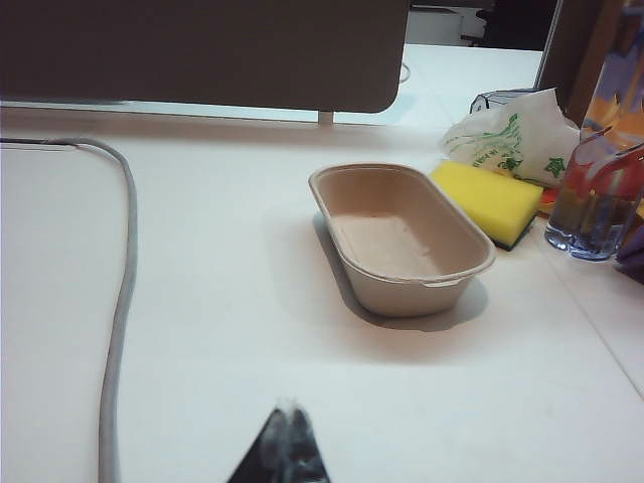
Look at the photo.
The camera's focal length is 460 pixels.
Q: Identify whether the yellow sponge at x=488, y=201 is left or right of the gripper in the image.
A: My answer: right.
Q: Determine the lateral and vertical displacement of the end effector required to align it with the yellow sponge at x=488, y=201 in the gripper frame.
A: To center the yellow sponge at x=488, y=201 on the tool axis, the gripper moves 146 mm right and 103 mm down.
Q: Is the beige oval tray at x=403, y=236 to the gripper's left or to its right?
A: That's right.
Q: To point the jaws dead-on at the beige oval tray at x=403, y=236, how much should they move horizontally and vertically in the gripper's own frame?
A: The gripper should go 71 mm right and 131 mm down.
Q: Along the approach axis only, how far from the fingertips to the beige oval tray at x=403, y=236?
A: About 292 mm along the axis.
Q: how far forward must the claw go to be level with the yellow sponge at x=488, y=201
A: Roughly 307 mm.
